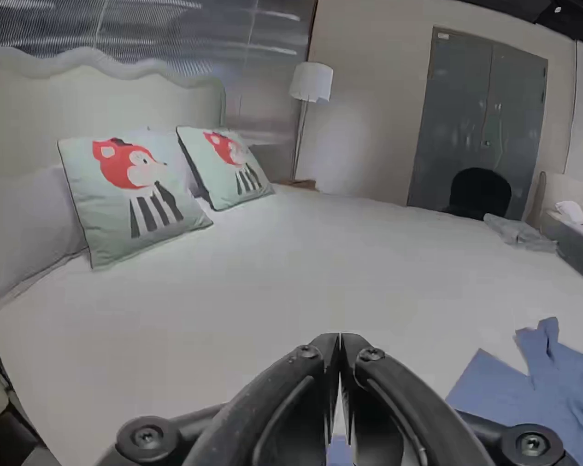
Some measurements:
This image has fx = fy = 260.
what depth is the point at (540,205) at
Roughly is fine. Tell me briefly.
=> Approximately 195 cm.
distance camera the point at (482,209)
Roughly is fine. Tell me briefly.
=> Estimated at 160 cm.
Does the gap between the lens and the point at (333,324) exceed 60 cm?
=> nope
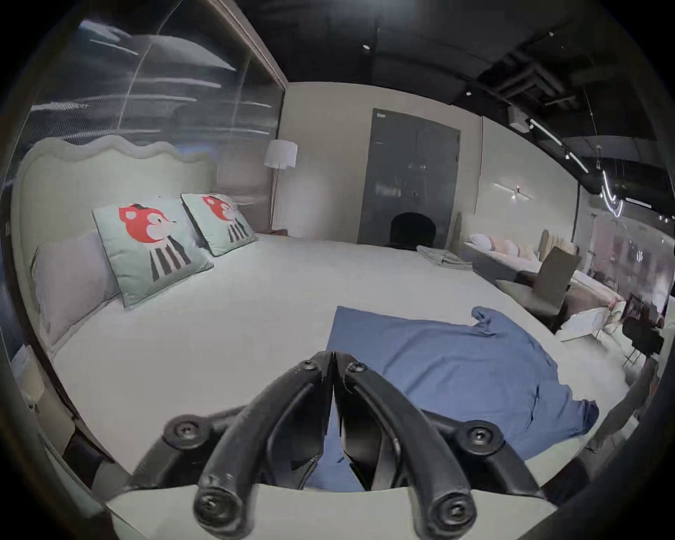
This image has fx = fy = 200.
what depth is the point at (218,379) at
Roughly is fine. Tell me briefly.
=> Approximately 28 cm.
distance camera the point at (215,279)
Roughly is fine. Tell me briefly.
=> Estimated at 65 cm.
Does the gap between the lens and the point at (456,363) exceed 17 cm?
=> yep
